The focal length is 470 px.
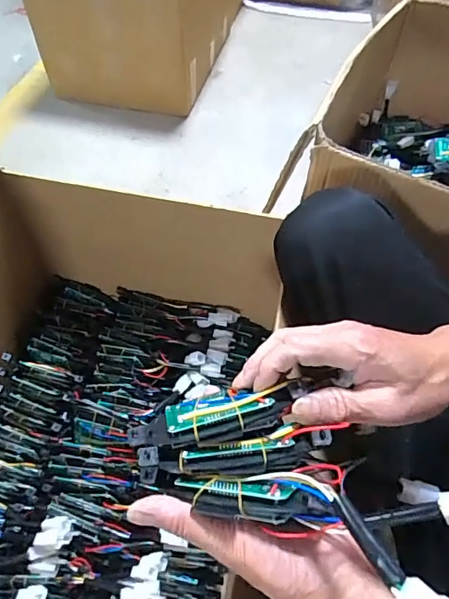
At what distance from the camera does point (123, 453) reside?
0.654 meters

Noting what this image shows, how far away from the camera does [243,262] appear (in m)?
0.663

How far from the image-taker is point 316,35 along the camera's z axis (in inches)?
62.13

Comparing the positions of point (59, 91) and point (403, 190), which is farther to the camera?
point (59, 91)

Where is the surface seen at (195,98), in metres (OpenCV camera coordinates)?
(-0.089, -0.590, 1.336)

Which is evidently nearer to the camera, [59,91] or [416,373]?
[416,373]

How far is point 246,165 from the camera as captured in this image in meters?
1.235

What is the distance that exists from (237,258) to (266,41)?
124.3 cm

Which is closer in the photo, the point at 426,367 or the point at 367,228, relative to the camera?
the point at 426,367

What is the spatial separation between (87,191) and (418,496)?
0.506 meters

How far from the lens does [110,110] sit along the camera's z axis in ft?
4.576

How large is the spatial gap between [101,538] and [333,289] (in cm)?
42.5

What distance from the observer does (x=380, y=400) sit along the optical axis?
0.323 m

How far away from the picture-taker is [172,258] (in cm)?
69.5

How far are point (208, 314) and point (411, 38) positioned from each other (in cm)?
60.6

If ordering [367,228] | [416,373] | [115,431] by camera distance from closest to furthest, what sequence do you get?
[416,373] < [367,228] < [115,431]

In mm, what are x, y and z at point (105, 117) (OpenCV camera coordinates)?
(-377, -568, 1413)

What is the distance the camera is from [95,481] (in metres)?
0.632

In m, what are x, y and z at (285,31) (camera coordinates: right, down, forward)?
(0.205, -0.941, 1.608)

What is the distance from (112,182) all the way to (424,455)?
1.055 metres

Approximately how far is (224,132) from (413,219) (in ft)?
2.767

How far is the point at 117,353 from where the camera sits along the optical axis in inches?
28.71

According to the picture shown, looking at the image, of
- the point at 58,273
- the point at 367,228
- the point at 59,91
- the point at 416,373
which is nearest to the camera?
the point at 416,373
